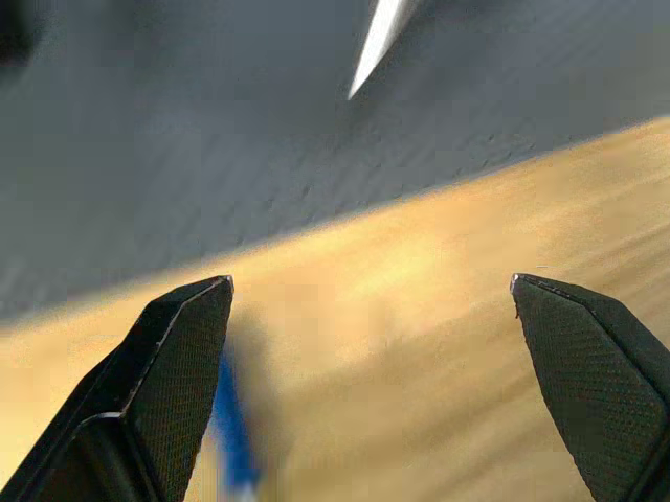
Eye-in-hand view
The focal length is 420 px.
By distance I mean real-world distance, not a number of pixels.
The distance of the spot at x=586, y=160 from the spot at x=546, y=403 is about 26.2 cm.
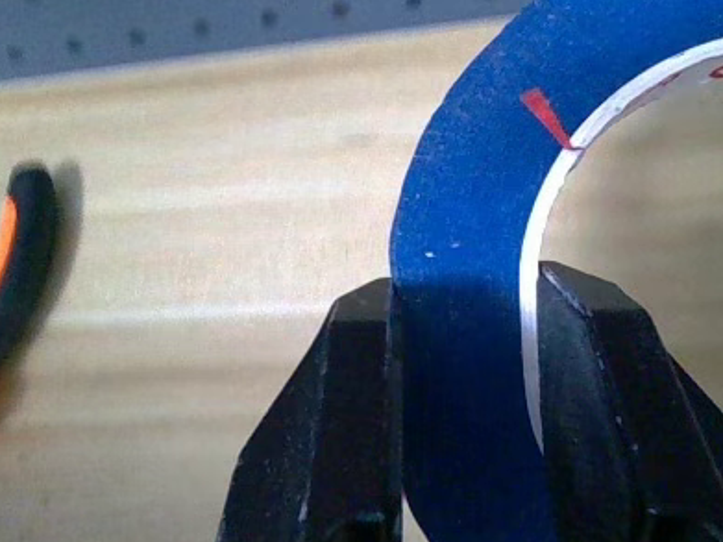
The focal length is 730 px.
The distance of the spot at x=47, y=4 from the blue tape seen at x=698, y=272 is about 22.9 cm.
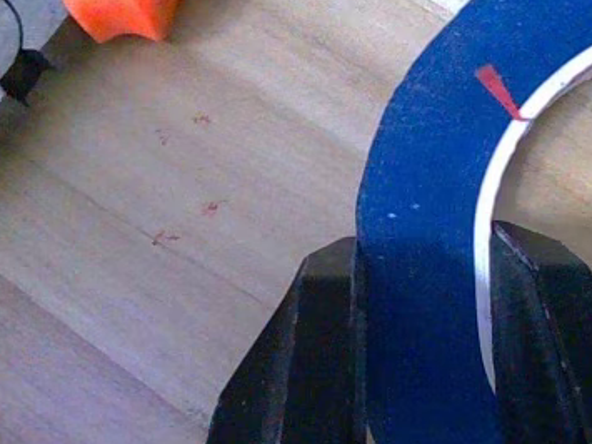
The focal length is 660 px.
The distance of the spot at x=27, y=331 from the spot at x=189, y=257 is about 2.9 cm.
